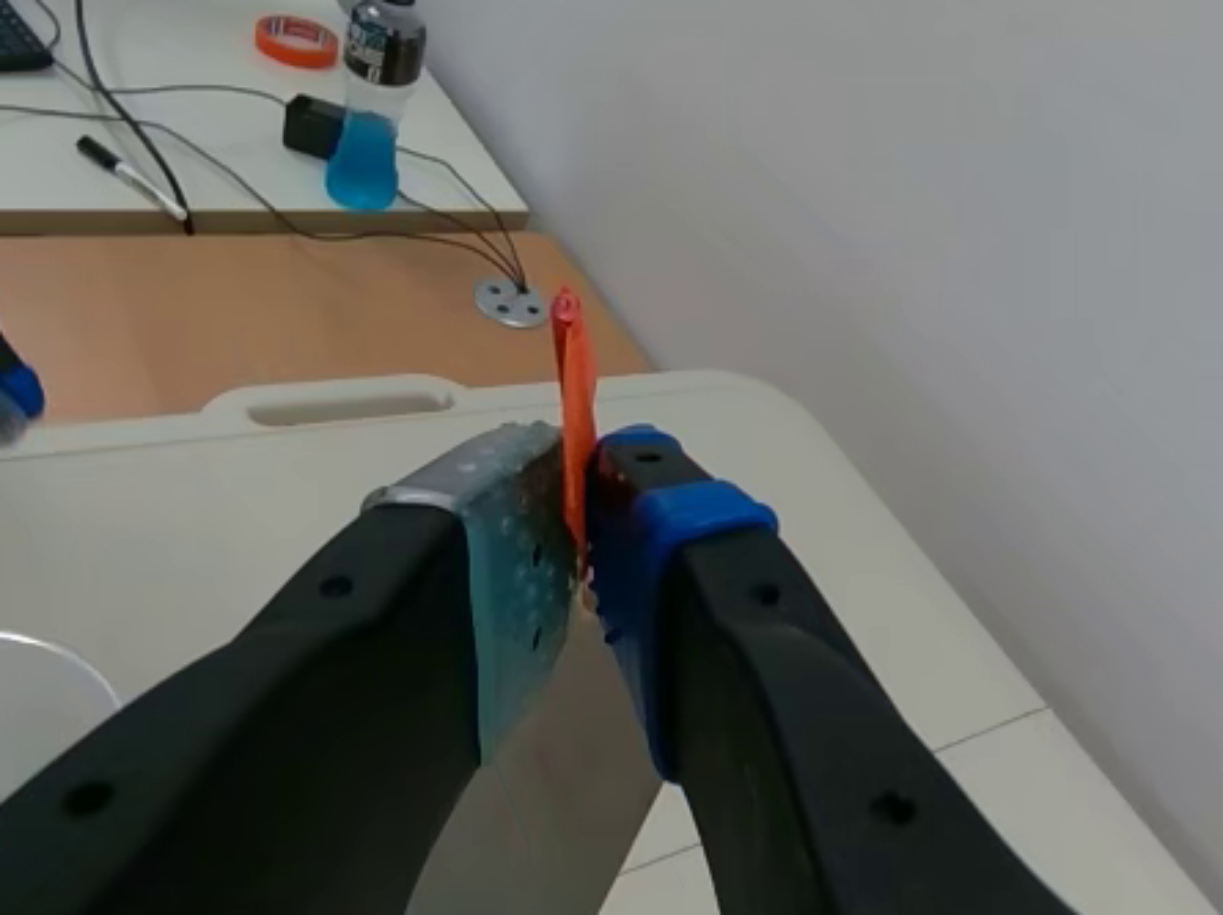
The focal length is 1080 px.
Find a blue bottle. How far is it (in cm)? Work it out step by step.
Pixel: (386, 37)
Edges: (344, 84), (411, 95)
Size in pixels = √((411 - 344)² + (95 - 84)²) = 68 px
Physical size ≈ 6.1 cm
Depth = focal length × physical size / size in pixels = 1080 × 6.1 / 68 = 96.9 cm
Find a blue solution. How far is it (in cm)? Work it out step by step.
Pixel: (361, 182)
Edges: (361, 111), (361, 210)
Size in pixels = 210 - 111 = 99 px
Physical size ≈ 9.1 cm
Depth = focal length × physical size / size in pixels = 1080 × 9.1 / 99 = 99.3 cm
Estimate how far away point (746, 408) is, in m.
0.641
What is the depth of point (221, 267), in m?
0.906
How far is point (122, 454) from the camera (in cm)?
46.1
